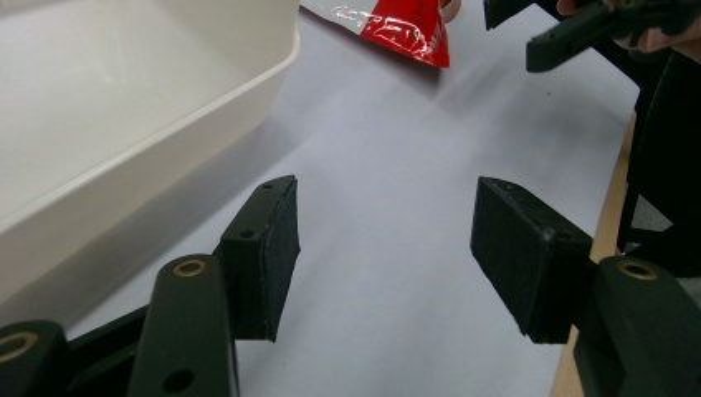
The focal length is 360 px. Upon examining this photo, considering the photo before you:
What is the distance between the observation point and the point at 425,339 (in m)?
0.170

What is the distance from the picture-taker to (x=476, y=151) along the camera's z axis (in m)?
0.249

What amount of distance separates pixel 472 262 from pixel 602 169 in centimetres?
18.0

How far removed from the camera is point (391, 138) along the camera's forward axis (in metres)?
0.226

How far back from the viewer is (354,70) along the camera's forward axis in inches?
9.62

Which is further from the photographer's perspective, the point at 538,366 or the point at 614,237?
the point at 614,237

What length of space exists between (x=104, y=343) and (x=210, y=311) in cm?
2.3

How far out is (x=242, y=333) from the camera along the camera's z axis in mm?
79

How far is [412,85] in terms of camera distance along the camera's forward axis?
10.18 inches

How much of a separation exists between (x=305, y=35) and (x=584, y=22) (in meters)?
0.164

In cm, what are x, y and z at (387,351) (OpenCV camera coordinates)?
(1.8, 6.9, 16.1)

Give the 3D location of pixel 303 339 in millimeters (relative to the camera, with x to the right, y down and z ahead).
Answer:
(-19, 60, 151)

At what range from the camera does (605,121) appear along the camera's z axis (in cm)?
33.6

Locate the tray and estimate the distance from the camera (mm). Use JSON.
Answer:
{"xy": [124, 106], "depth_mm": 173}

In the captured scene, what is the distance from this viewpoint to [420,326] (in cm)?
17.2

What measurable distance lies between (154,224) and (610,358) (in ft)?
0.518

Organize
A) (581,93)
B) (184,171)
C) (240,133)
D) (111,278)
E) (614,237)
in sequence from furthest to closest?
(581,93)
(614,237)
(240,133)
(184,171)
(111,278)

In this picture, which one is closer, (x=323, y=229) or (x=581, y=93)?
(x=323, y=229)
